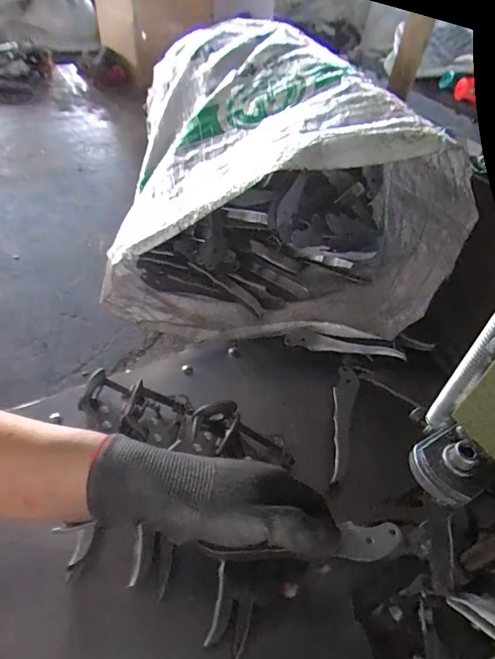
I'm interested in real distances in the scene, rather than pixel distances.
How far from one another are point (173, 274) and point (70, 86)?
1.018 metres

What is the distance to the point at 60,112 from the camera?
1.032 m

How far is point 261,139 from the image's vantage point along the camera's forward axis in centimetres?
37.3

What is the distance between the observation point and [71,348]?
0.467m

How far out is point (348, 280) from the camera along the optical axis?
507mm

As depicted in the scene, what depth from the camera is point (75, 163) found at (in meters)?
0.804

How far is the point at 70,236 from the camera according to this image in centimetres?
62.6

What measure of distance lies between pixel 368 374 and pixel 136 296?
0.259 m

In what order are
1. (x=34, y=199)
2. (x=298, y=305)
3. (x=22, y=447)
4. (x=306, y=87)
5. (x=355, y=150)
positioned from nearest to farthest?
(x=22, y=447) < (x=355, y=150) < (x=306, y=87) < (x=298, y=305) < (x=34, y=199)

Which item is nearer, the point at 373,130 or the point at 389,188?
the point at 373,130

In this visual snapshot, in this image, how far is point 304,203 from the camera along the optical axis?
18.91 inches

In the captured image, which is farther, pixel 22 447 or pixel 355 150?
pixel 355 150

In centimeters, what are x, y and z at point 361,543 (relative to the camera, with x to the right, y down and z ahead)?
(7.1, 13.4, 26.1)

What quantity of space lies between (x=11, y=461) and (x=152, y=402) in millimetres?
175

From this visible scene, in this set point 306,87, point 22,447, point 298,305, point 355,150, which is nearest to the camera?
point 22,447

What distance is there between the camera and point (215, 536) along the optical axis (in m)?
0.245

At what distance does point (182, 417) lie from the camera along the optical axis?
39.7 cm

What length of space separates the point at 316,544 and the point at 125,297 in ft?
0.980

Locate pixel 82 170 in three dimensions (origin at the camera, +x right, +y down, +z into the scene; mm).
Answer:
(-313, -302, 791)

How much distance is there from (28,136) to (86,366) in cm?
70.0

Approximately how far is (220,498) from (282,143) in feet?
0.870

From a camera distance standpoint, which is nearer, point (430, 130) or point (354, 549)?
point (354, 549)

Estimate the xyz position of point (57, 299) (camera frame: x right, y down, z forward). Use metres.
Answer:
(-0.238, -0.037, 0.520)
